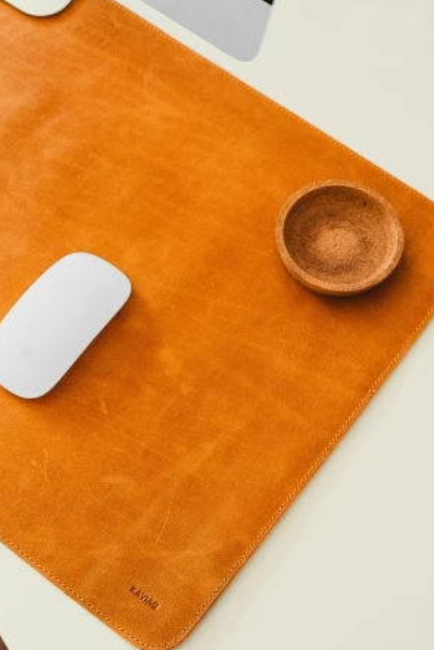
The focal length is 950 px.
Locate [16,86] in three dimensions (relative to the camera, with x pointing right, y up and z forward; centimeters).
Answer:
(-19, 22, 87)

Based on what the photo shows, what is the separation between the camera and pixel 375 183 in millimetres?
856

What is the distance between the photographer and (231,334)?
0.79m

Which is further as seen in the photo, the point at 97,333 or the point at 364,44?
the point at 364,44

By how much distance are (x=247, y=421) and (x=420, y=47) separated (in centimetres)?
40

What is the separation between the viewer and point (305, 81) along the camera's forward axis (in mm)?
889

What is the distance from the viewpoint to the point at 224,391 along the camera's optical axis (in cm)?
77

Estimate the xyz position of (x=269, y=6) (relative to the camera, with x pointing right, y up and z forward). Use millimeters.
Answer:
(40, 243, 721)

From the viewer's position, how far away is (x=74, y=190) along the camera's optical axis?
83 cm

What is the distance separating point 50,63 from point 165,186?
0.55 feet

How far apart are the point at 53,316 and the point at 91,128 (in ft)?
0.66

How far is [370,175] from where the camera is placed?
857mm

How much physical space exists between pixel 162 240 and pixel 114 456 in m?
0.19

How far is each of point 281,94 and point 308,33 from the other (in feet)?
0.24

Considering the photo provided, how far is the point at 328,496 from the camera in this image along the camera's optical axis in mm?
760

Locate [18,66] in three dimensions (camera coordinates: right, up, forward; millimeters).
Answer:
(-186, 242, 875)

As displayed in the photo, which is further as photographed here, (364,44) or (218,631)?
(364,44)

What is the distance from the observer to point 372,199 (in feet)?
2.69

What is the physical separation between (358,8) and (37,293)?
42cm

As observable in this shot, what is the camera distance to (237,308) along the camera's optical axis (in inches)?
31.5
